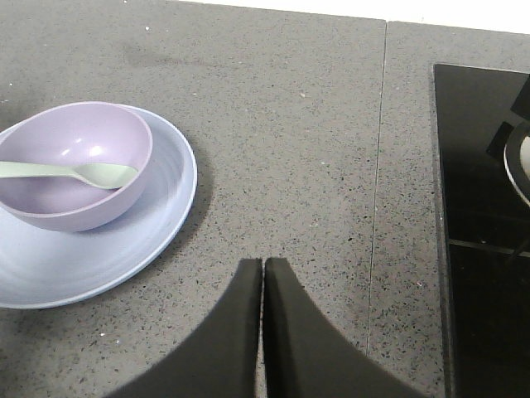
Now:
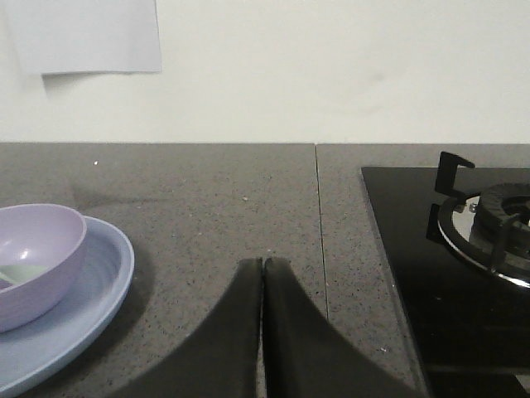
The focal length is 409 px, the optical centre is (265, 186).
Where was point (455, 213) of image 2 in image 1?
[526, 139]
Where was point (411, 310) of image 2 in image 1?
[453, 248]
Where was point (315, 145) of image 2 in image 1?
[386, 23]
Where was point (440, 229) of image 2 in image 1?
[504, 158]
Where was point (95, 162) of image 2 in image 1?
[147, 28]
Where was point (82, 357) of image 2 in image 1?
[156, 255]
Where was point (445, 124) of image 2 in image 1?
out of view
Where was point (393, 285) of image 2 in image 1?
[441, 218]
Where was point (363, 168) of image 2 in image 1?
[435, 66]
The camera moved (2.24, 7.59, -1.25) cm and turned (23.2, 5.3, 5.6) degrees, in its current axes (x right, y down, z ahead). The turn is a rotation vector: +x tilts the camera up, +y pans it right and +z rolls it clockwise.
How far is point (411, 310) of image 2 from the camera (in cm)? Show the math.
In image 1: (453, 248)
Lens distortion: small
With the camera's turn undone = (453, 248) rotated by (-23.2, -5.3, -5.6) degrees = (447, 412)
Parallax in y = 412 − 310 = 102 px
Pixels from centre = 412 − 186 = 226 px
Depth = (focal length × move down − pixels from centre × move ahead) ÷ parallax = (409 × 7.59 − 226 × (-1.25)) ÷ 102 = (3104.31 − (-282.5)) ÷ 102 = 3386.81 ÷ 102 = 33.2 cm
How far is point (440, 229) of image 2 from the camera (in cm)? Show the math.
In image 1: (504, 158)
Lens distortion: small
With the camera's turn undone = (504, 158) rotated by (-23.2, -5.3, -5.6) degrees = (469, 304)
Parallax in y = 304 − 229 = 75 px
Pixels from centre = 304 − 186 = 118 px
Depth = (focal length × move down − pixels from centre × move ahead) ÷ parallax = (409 × 7.59 − 118 × (-1.25)) ÷ 75 = (3104.31 − (-147.5)) ÷ 75 = 3251.81 ÷ 75 = 43.4 cm
